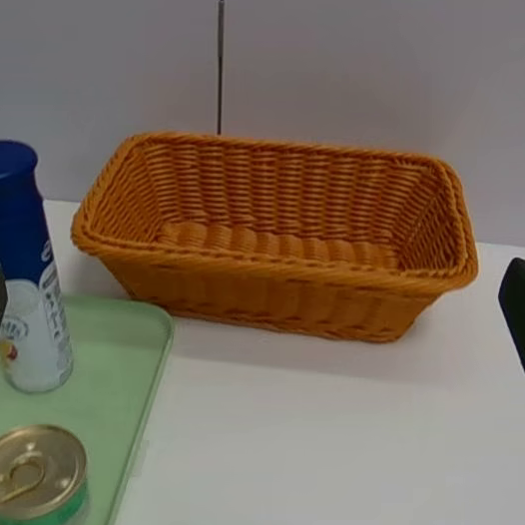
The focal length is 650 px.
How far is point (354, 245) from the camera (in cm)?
59.5
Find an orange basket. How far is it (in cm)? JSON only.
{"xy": [273, 235], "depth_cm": 60.9}
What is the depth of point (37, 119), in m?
0.626
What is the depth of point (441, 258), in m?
0.484
